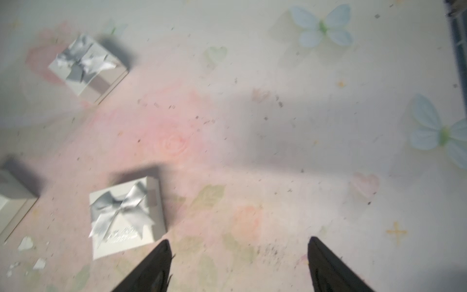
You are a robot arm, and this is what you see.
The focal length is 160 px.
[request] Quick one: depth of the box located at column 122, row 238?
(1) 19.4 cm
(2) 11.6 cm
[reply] (1)
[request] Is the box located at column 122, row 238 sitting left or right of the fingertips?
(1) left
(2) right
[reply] (1)
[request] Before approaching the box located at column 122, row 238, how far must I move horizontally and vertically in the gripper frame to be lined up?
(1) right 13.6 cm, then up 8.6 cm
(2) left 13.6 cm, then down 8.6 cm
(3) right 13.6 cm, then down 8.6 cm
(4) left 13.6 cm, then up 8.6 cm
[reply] (2)
